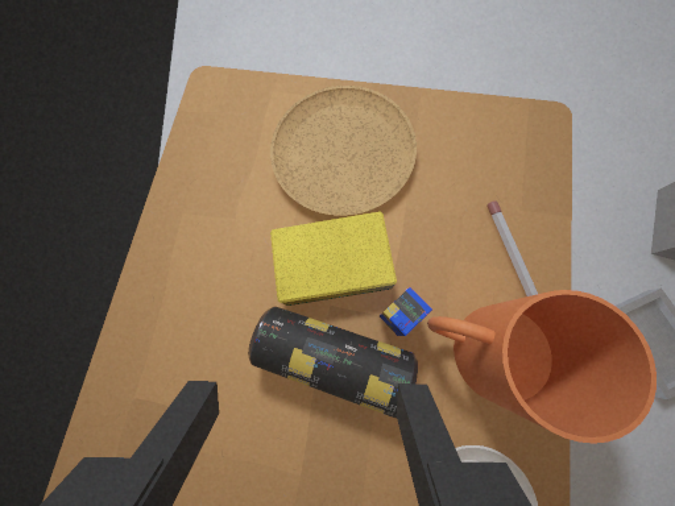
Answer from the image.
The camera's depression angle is 75 deg.
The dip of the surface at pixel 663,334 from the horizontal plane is 0 deg.
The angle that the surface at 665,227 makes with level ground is 90 deg.
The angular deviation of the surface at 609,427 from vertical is 1 deg.
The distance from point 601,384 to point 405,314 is 139 mm.
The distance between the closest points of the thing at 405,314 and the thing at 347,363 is 10 mm.
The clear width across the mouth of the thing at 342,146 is 147 mm.
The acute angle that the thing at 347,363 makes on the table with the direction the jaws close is 18 deg.
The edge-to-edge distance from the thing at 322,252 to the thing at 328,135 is 8 mm.
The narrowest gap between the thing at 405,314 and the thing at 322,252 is 10 mm.
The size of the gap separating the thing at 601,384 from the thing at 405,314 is 4 mm.
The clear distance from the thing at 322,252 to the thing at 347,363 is 4 mm.
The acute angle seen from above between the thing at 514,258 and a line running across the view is 74 deg.
